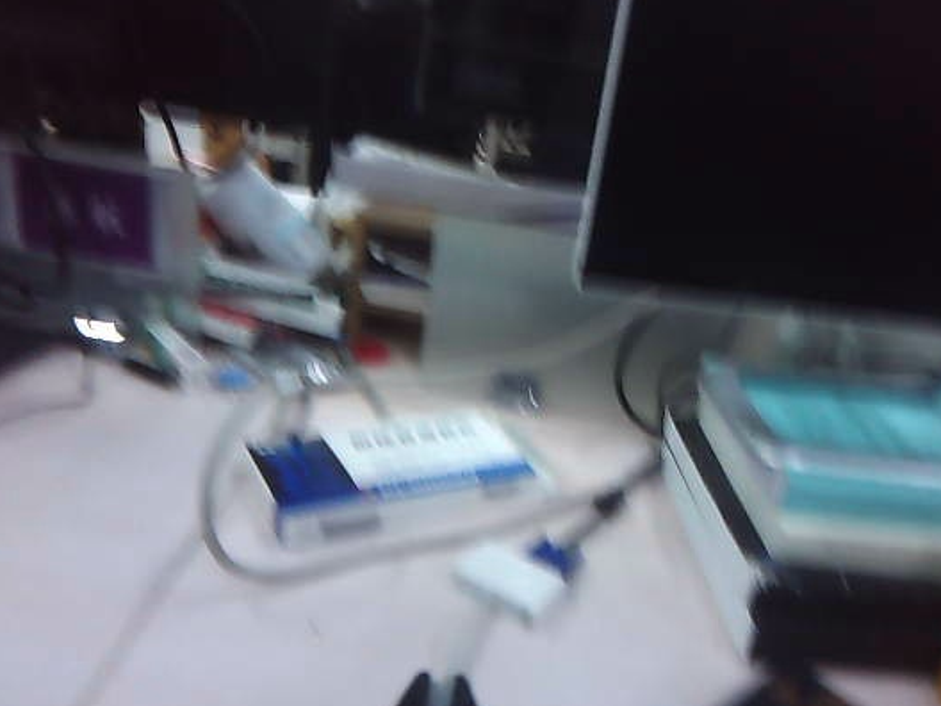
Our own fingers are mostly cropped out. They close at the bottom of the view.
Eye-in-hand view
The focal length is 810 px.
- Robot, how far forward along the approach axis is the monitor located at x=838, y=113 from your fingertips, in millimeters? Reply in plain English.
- In the pointing direction, the distance still to close between the jaws and the monitor located at x=838, y=113 is 404 mm.
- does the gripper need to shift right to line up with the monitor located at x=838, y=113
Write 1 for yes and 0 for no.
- 1
